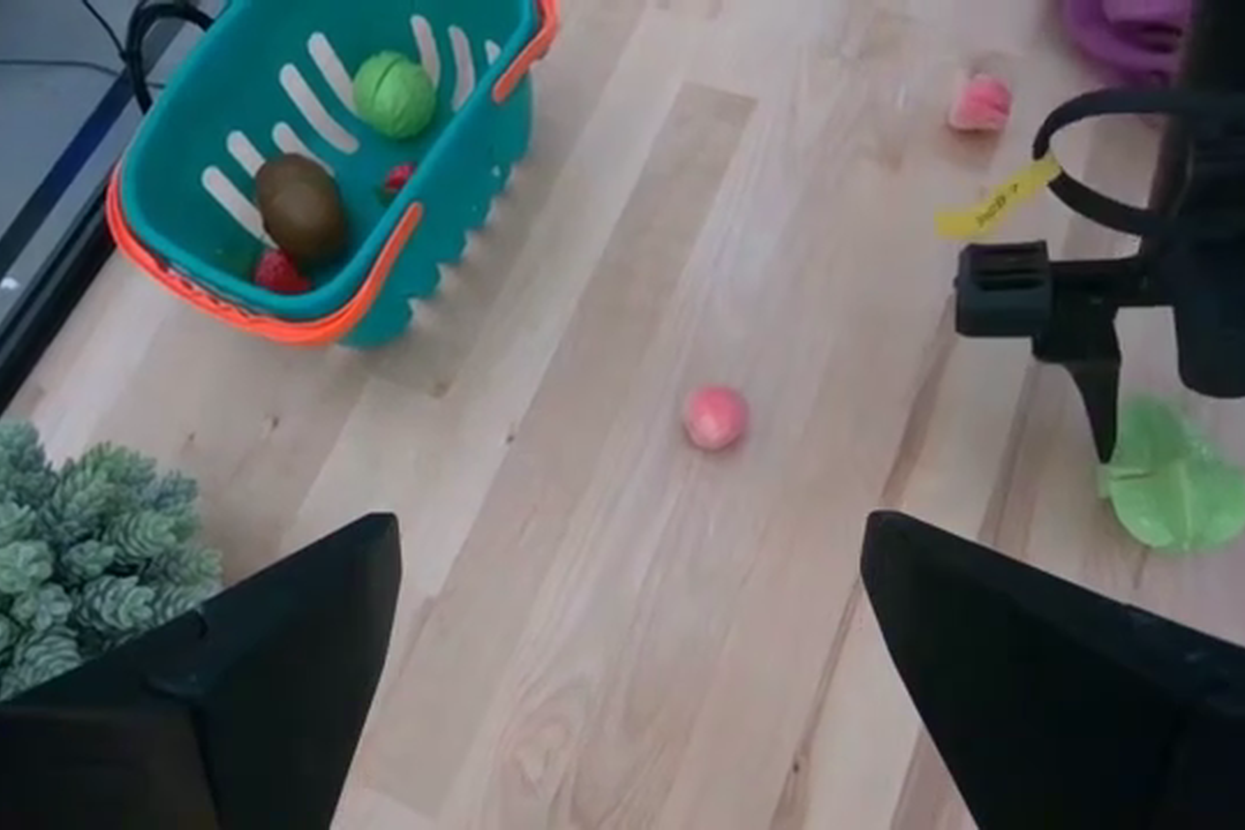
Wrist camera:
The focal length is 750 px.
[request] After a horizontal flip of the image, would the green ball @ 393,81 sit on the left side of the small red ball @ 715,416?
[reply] no
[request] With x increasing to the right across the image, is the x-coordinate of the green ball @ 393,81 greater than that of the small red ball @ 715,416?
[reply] no
